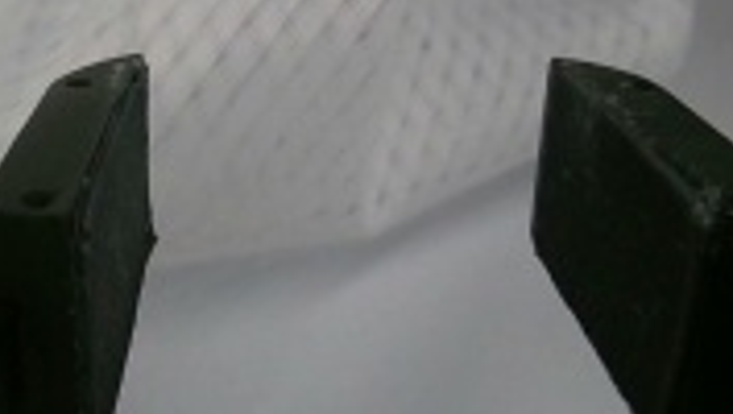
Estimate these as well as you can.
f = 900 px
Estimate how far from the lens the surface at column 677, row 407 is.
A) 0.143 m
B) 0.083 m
B)
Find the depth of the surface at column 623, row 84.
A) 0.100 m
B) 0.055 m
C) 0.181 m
A)
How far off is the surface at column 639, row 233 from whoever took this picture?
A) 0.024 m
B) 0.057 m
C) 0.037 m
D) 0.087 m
D)
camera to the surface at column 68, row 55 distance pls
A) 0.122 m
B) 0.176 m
B)
